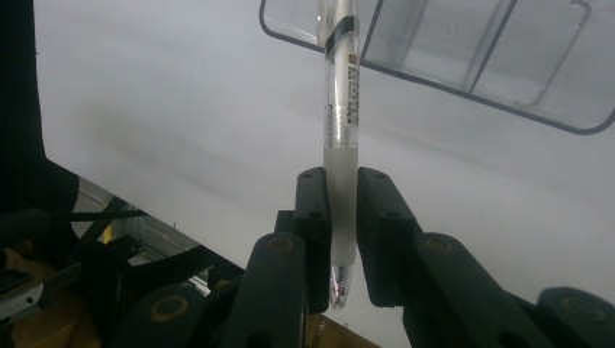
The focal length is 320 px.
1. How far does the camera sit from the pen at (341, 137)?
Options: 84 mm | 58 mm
84 mm
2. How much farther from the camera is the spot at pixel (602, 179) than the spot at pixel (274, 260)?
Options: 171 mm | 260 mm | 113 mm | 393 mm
113 mm
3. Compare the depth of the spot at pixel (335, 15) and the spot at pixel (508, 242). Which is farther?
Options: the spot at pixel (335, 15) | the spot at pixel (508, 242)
the spot at pixel (508, 242)
